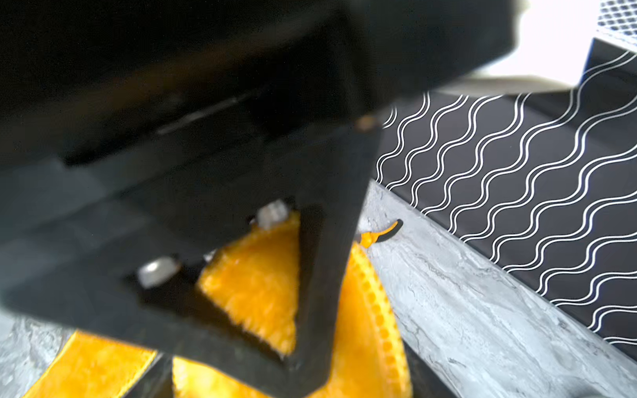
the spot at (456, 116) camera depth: 47.1 cm
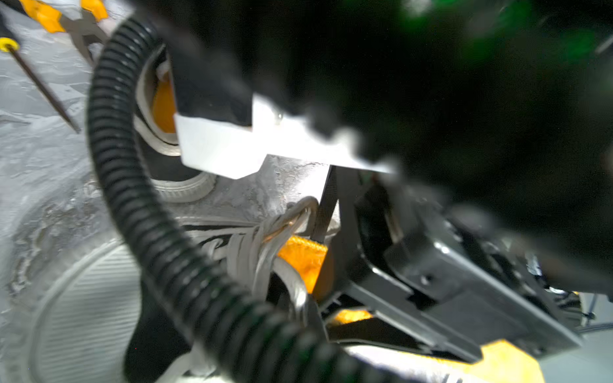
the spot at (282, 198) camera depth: 25.5 cm
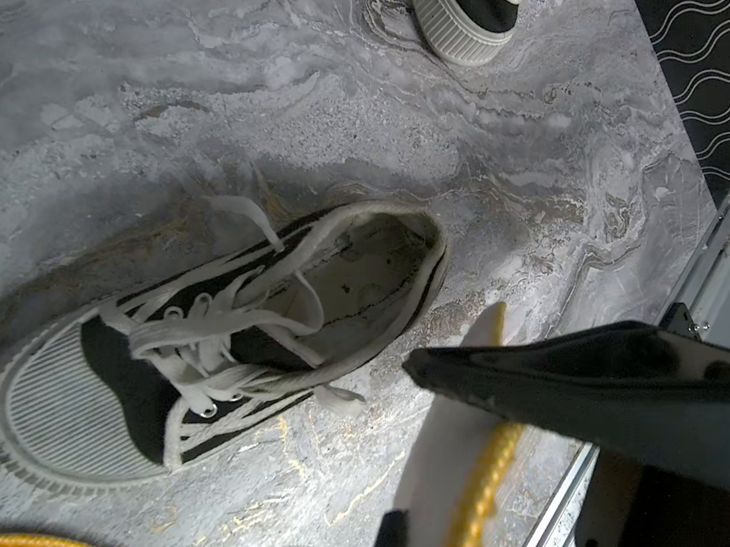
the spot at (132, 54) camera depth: 26.1 cm
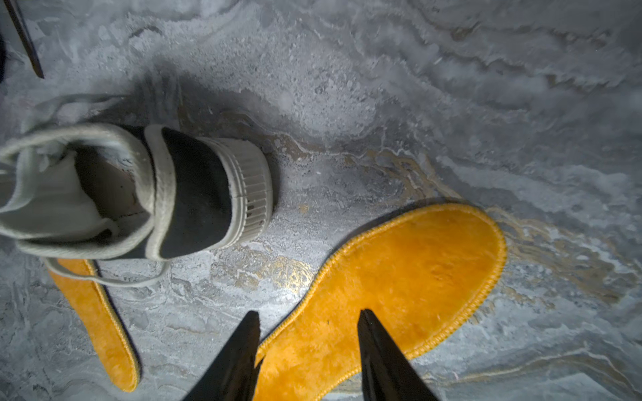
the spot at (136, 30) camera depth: 19.8 cm
